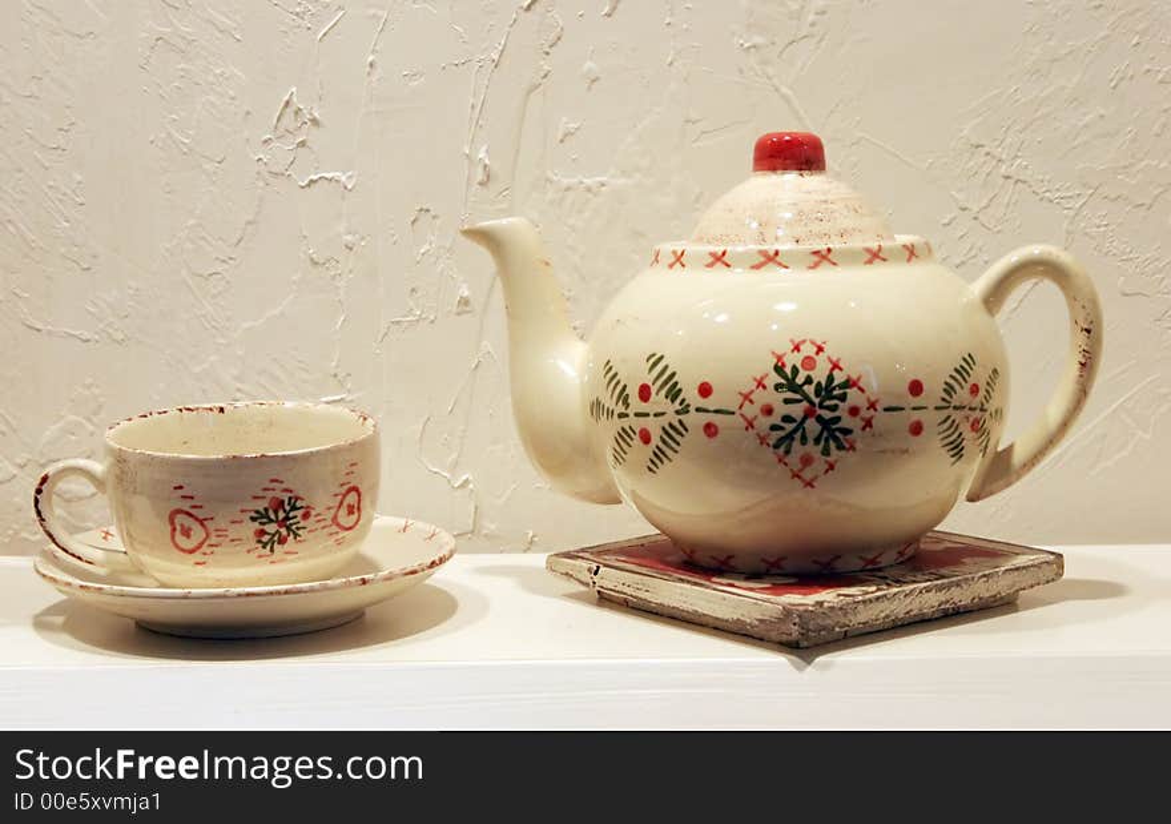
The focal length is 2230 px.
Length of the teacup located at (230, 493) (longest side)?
0.124 m

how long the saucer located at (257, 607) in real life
0.147 m

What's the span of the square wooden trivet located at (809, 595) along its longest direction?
0.187 m

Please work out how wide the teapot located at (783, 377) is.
0.210 m

